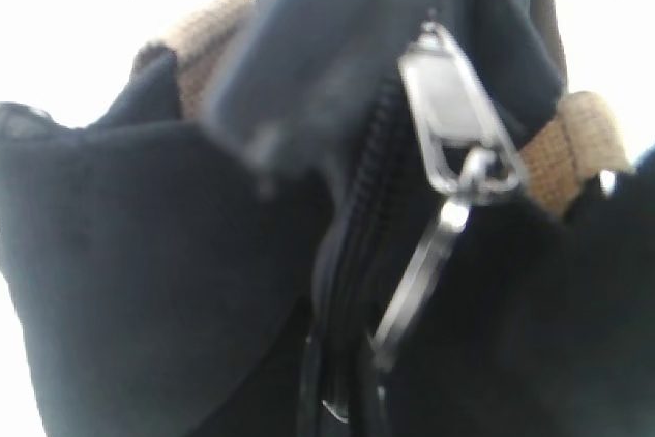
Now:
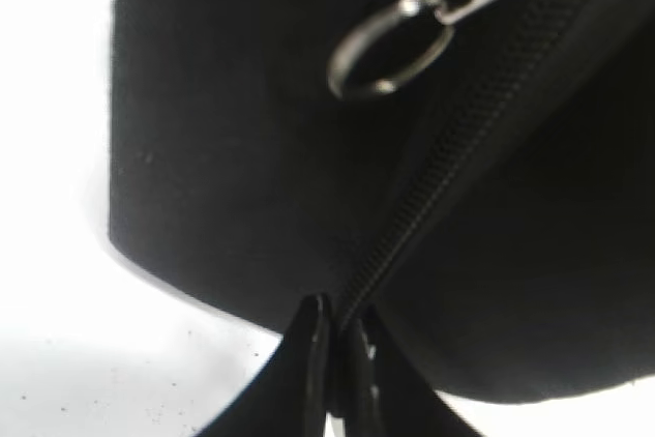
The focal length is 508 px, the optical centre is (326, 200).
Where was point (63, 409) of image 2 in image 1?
out of view
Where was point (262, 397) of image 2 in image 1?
on the gripper
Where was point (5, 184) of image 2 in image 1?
out of view
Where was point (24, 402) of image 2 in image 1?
out of view
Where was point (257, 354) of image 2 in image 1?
out of view
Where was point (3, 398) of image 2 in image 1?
out of view
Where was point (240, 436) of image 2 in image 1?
on the gripper
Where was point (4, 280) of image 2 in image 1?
out of view
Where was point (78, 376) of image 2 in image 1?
out of view
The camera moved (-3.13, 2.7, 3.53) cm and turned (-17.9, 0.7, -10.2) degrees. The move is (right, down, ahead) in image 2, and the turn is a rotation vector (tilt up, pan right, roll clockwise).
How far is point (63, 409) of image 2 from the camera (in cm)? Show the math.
Same point in image 1: out of view, so can't triangulate
Depth by eye: about 16.0 cm
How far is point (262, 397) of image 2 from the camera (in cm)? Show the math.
Same point in image 1: it moves with the camera, so can't triangulate
Depth by eye: about 7.8 cm
